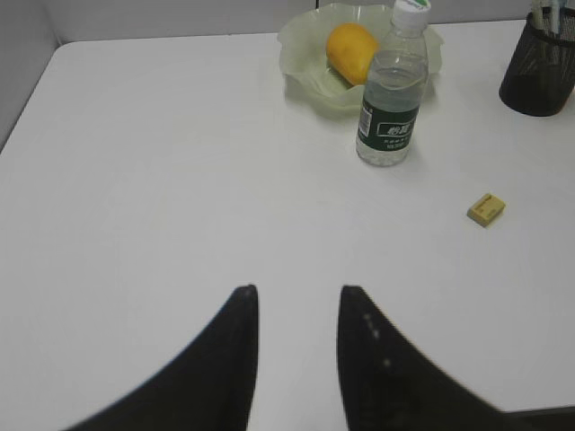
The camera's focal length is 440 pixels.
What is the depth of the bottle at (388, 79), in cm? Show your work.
Actual span ≈ 5.6 cm
Opposite edges: (367, 75), (425, 87)
Apparent span = √((425 − 367)² + (87 − 75)²) = 59 px
Distance = focal length × actual span / apparent span = 440 × 5.6 / 59 = 41.8 cm
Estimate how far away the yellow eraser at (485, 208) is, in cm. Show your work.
Actual span ≈ 2.2 cm
Opposite edges: (478, 201), (494, 217)
Apparent span = √((494 − 478)² + (217 − 201)²) = 23 px
Distance = focal length × actual span / apparent span = 440 × 2.2 / 23 = 42.1 cm
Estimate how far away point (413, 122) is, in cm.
45.6
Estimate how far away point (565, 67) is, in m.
0.499
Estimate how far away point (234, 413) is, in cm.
8.3
